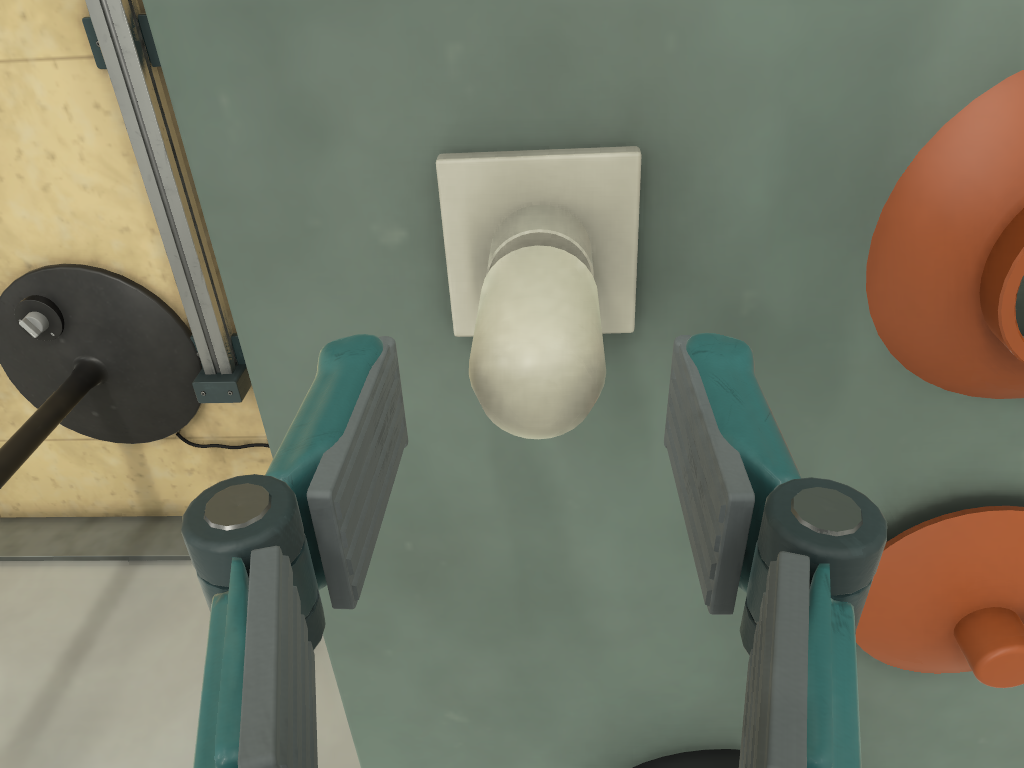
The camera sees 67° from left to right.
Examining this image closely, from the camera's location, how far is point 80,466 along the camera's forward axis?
134.9 cm

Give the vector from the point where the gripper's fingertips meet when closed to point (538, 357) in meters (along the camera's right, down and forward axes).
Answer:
(0.001, -0.013, 0.003)

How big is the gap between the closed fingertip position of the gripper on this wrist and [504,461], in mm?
111

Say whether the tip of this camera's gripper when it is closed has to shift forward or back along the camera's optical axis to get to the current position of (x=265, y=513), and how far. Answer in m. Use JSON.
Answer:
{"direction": "back", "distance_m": 0.035}

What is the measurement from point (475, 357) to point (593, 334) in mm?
23

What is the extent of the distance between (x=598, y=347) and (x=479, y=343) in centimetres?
2.3

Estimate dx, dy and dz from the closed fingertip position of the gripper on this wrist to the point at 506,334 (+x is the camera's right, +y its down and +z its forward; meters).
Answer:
(-0.005, -0.017, 0.006)

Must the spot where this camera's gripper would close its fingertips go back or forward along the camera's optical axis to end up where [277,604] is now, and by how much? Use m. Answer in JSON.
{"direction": "back", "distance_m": 0.047}

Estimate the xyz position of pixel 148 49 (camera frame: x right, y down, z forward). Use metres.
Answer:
(-0.449, -0.413, 0.950)

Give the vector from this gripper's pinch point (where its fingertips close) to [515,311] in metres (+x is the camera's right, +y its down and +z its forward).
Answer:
(-0.003, -0.022, 0.009)

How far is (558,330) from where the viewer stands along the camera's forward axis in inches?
5.58

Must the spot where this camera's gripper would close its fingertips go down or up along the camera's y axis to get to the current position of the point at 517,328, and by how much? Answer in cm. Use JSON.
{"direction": "up", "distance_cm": 1.8}

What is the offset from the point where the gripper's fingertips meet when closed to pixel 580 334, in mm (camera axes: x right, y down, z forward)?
(9, -17, 8)

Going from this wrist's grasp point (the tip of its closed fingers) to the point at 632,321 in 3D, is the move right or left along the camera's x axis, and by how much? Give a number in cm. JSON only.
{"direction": "right", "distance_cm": 2.9}

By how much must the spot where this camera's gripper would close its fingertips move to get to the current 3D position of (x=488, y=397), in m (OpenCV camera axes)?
(-0.008, -0.006, 0.009)

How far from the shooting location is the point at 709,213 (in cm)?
19.8

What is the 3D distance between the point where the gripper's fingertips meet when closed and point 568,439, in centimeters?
10.5

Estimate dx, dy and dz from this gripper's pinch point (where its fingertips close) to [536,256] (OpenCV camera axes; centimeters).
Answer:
(0.2, -3.5, 2.9)

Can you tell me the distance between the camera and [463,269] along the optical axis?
20.3 cm

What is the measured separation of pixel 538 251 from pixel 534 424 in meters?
0.043
